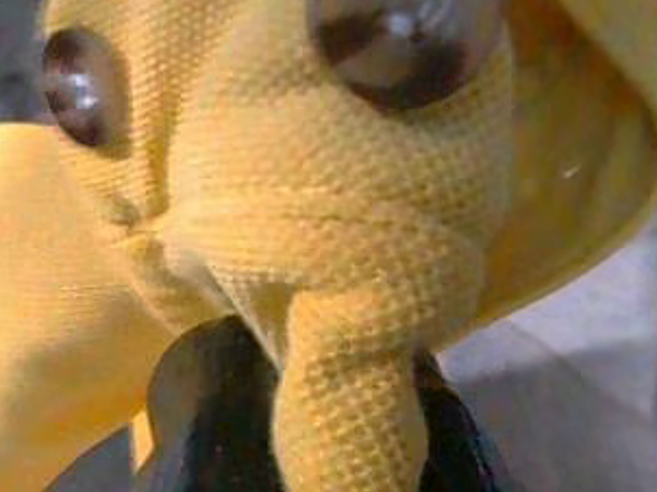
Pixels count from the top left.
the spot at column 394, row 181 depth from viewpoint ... 6 cm.
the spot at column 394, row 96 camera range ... 6 cm.
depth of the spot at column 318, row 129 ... 6 cm.
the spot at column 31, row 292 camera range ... 12 cm.
